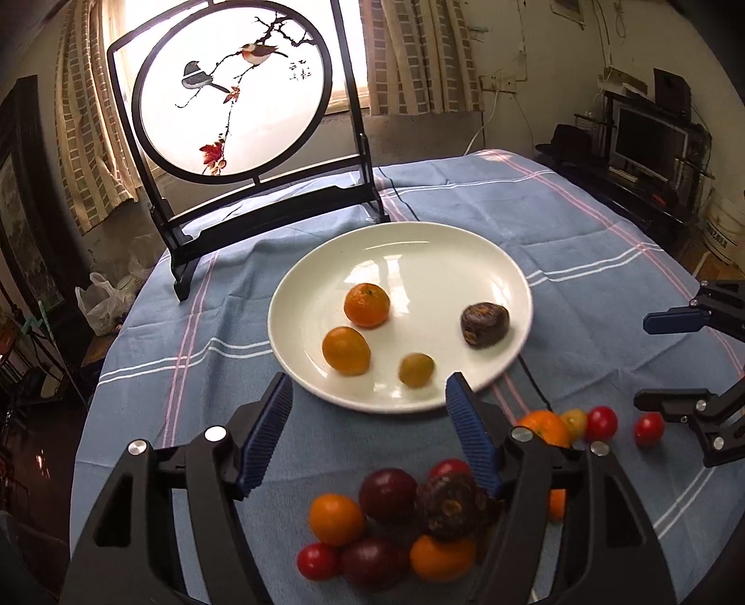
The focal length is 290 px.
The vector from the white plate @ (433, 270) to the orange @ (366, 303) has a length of 11 centimetres.
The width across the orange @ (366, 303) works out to 4 centimetres.
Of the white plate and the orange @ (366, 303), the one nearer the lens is the orange.
